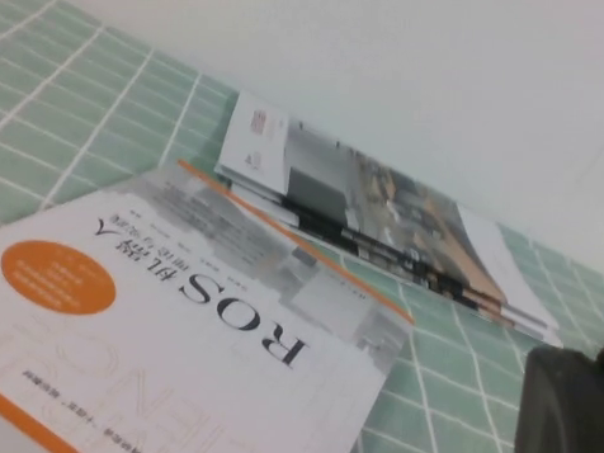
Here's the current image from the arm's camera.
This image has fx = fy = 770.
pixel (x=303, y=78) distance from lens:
79.9 cm.
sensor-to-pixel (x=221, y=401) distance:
33.8 cm.
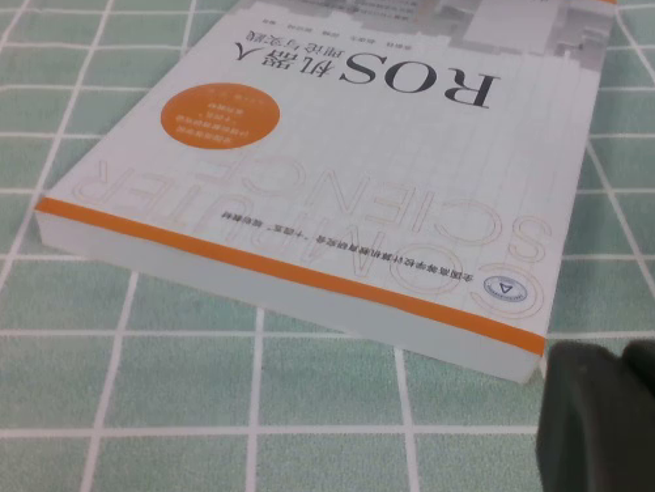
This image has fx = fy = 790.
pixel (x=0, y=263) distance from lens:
31.2 cm.
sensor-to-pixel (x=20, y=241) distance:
32.1 cm.
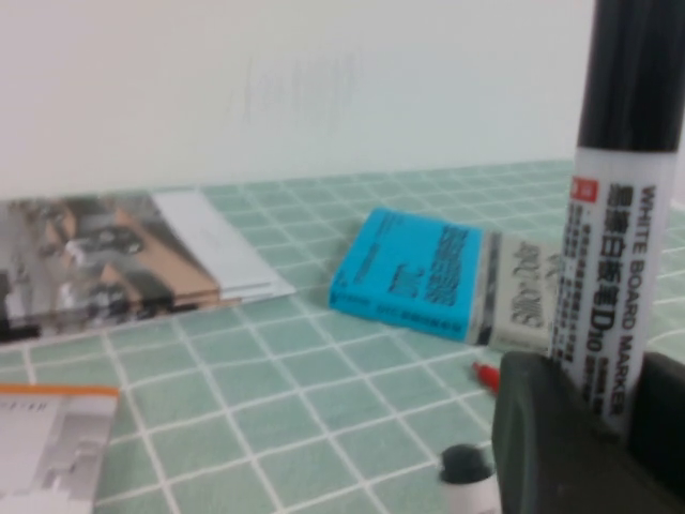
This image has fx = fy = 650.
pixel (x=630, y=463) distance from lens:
7.6 cm.
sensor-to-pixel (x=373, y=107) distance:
81.6 cm.
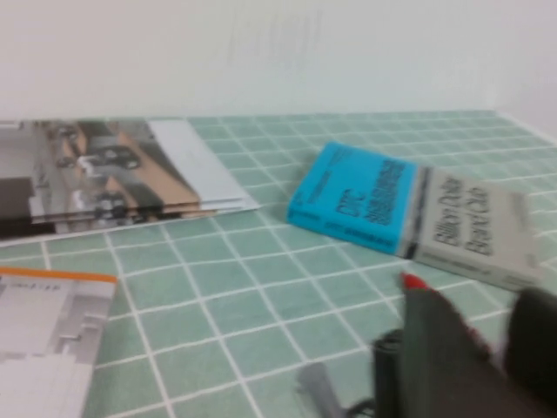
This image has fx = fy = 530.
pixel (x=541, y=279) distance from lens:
47.0 cm.
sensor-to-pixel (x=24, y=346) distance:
31.8 cm.
